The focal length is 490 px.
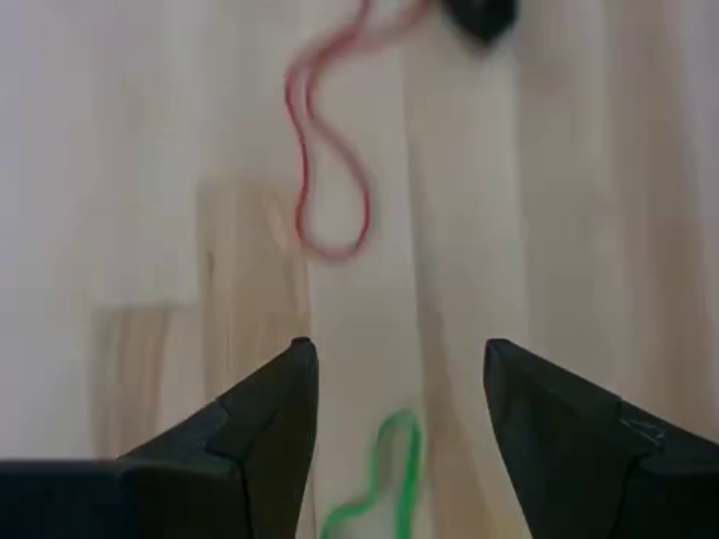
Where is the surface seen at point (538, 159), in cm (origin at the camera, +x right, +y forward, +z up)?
(7.7, 20.8, 4.7)

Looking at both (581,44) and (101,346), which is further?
(581,44)

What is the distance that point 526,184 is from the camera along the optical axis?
0.679ft

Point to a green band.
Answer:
[405, 503]

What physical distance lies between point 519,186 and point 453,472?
0.123 metres

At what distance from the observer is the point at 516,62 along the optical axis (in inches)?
8.26

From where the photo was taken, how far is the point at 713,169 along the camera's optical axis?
214mm

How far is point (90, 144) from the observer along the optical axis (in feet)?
0.637

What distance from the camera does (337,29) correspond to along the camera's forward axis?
0.672 feet

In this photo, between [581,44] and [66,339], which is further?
[581,44]

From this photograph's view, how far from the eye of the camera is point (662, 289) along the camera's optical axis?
0.685 feet

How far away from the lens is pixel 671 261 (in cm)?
21.0

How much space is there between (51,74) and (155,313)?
10.6 centimetres

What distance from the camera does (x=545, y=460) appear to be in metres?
0.078

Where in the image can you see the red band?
(324, 165)

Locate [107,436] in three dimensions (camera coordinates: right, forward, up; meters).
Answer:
(-0.099, 0.188, -0.065)

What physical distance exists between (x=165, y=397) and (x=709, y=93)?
0.268 metres

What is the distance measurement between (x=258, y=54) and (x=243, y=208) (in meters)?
0.065
